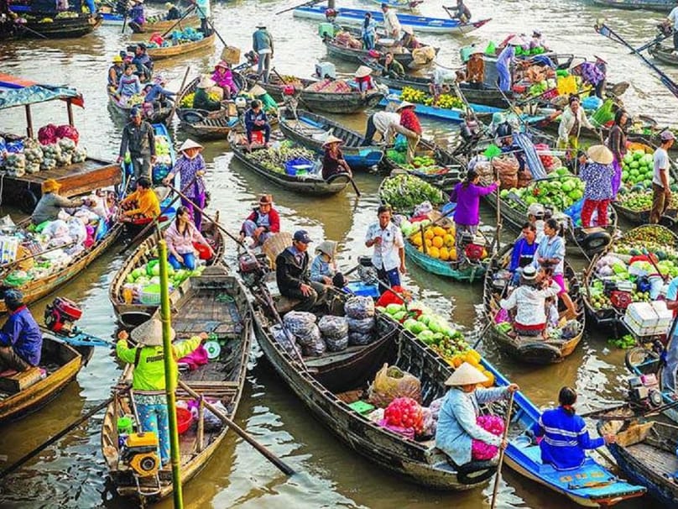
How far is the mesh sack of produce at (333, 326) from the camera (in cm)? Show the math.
Edges: (318, 326), (348, 326)
Physical size ~ 37.2 cm
Size in pixels = 348 - 318 = 30 px
Focal length ~ 930 px
Depth = focal length * physical size / size in pixels = 930 * 37.2 / 30 = 1153.2 cm
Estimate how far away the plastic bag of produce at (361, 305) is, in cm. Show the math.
Edges: (343, 307), (375, 307)
Physical size ~ 39.2 cm
Size in pixels = 375 - 343 = 32 px
Depth = focal length * physical size / size in pixels = 930 * 39.2 / 32 = 1139.2 cm
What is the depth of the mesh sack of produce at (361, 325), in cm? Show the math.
Edges: (348, 326), (375, 324)
Physical size ~ 33.4 cm
Size in pixels = sqrt((375 - 348)**2 + (326 - 324)**2) = 27 px
Depth = focal length * physical size / size in pixels = 930 * 33.4 / 27 = 1150.4 cm
